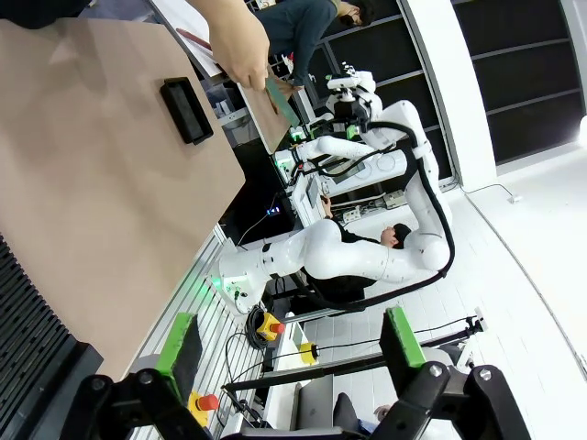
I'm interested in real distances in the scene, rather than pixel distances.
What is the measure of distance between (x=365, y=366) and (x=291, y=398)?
21.44 inches

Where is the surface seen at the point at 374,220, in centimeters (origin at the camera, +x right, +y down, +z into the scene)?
(122.4, -7.0, 487.7)

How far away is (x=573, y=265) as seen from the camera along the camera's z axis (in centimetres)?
247.5

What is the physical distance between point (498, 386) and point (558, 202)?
469.6cm

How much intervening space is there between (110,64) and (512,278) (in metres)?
3.577

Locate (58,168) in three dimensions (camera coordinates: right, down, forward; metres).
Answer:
(-0.355, -0.086, 0.411)

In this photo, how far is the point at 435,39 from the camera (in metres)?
3.638

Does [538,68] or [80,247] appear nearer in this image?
[80,247]

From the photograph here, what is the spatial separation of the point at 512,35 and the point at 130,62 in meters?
5.170

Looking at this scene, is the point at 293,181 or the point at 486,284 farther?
the point at 486,284

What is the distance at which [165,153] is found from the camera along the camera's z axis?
2.328 feet

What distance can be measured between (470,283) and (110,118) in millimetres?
3472

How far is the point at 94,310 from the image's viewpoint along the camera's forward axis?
16.20 inches

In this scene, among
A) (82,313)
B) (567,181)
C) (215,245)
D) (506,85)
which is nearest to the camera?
(82,313)

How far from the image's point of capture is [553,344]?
78.89 inches

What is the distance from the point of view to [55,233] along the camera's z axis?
0.383 m

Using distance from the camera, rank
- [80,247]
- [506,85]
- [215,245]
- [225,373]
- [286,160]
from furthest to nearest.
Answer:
[506,85], [286,160], [215,245], [225,373], [80,247]

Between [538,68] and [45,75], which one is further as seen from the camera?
[538,68]

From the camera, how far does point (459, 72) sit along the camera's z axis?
3827 mm

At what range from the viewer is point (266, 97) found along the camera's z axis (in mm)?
2291

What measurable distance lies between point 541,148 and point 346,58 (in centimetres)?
356.1

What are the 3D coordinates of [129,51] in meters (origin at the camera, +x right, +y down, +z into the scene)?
(-0.387, -0.412, 0.650)

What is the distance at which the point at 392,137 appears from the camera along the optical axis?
902 millimetres
